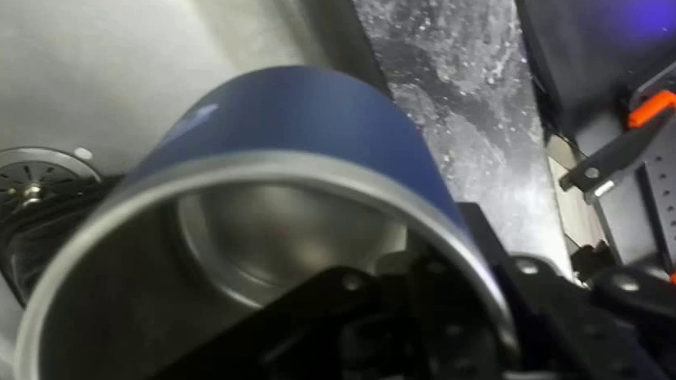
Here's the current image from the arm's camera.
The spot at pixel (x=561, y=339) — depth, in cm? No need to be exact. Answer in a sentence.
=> From the viewpoint of this photo, the spot at pixel (x=561, y=339) is 10 centimeters away.
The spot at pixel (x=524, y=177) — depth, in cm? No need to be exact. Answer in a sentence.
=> From the viewpoint of this photo, the spot at pixel (x=524, y=177) is 41 centimeters away.
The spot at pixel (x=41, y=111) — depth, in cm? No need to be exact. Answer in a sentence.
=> From the viewpoint of this photo, the spot at pixel (x=41, y=111) is 42 centimeters away.
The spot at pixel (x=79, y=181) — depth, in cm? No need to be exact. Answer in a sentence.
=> From the viewpoint of this photo, the spot at pixel (x=79, y=181) is 46 centimeters away.
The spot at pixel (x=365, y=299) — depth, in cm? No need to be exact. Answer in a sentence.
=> From the viewpoint of this photo, the spot at pixel (x=365, y=299) is 12 centimeters away.
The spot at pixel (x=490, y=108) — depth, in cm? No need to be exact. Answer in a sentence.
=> From the viewpoint of this photo, the spot at pixel (x=490, y=108) is 36 centimeters away.
